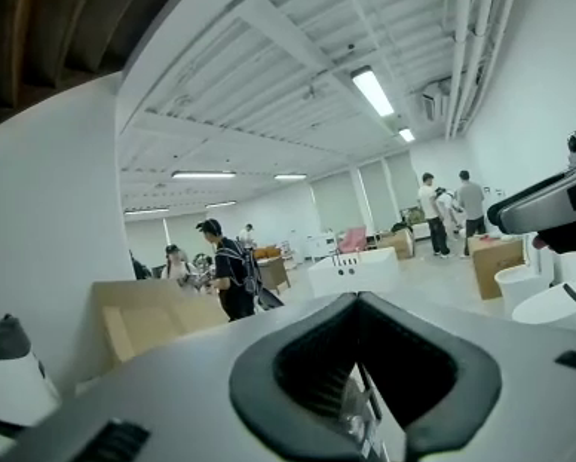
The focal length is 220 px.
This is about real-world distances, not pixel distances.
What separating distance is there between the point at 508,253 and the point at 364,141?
10.716 ft

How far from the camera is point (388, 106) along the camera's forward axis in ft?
6.692

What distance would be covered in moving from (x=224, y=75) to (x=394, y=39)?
1.529m

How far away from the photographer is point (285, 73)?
179.3 cm

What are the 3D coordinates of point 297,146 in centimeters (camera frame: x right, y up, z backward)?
(13.0, 149.0, -381.6)

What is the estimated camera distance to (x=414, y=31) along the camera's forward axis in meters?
1.208

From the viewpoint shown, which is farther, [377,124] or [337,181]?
[337,181]

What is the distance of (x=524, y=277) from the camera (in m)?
1.396

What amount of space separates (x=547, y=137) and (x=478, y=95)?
56.07 inches

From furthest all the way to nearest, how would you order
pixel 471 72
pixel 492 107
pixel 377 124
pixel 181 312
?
pixel 377 124, pixel 492 107, pixel 471 72, pixel 181 312

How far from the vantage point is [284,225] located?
18.231 ft

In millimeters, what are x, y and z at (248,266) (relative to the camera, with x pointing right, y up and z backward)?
(-386, -350, -2287)

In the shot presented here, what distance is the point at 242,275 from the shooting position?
7.443 feet

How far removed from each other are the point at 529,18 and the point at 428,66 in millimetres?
1313

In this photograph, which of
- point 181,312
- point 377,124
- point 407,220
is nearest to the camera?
point 181,312

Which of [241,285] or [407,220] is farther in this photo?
[407,220]

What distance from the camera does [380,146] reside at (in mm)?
3994

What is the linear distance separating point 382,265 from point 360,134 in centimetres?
240.6

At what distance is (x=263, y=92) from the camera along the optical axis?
2.071 metres

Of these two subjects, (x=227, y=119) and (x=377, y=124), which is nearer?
(x=227, y=119)

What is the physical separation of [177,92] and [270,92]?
91.5 centimetres

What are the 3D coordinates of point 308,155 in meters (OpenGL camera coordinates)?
(0.367, 1.524, -4.370)

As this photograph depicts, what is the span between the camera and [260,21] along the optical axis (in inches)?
38.09
